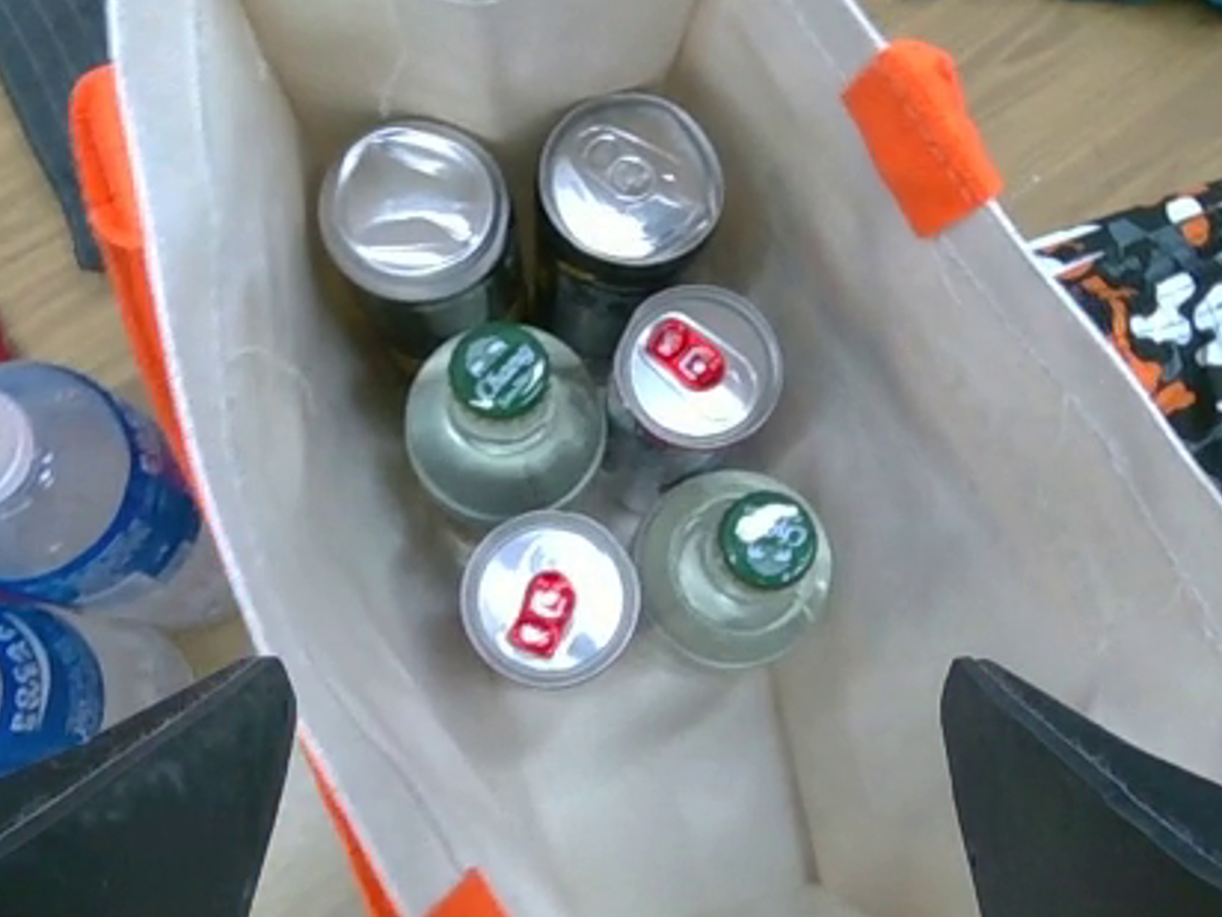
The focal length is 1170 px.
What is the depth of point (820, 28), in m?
0.268
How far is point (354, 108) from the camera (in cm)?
33.5
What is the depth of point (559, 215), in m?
0.346
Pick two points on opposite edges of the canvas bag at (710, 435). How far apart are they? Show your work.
Actual size ≈ 18.1 cm
Endpoints: (246, 621), (1059, 297)
Apparent size = √((1059 − 246)² + (621 − 297)²) = 875 px
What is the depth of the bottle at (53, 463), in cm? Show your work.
Actual size ≈ 6.1 cm
Endpoints: (26, 599), (72, 372)
Apparent size = √((72 − 26)² + (599 − 372)²) = 232 px
Distance from the camera = focal length × actual size / apparent size = 1170 × 6.1 / 232 = 30.8 cm
